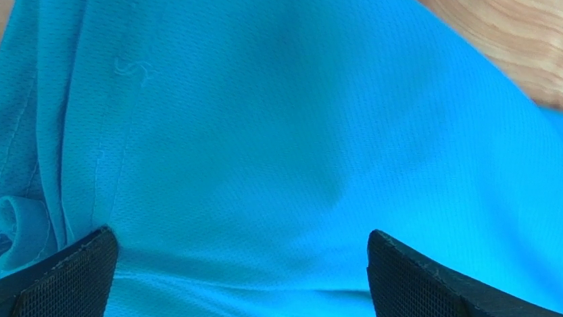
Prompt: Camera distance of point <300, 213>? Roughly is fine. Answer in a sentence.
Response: The distance from the camera to point <300, 213> comes out to 165 millimetres.

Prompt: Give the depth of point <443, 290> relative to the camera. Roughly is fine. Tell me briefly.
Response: The depth of point <443, 290> is 95 millimetres.

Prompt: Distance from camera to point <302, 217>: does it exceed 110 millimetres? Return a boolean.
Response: true

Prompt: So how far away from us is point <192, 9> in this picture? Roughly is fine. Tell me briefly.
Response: Looking through the camera, point <192, 9> is about 120 millimetres away.

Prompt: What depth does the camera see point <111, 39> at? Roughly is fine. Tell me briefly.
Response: The image puts point <111, 39> at a depth of 116 millimetres.

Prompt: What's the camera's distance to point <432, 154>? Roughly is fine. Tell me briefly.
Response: The depth of point <432, 154> is 170 millimetres.

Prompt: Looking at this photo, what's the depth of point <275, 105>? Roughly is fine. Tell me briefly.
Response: Judging by eye, point <275, 105> is 144 millimetres from the camera.

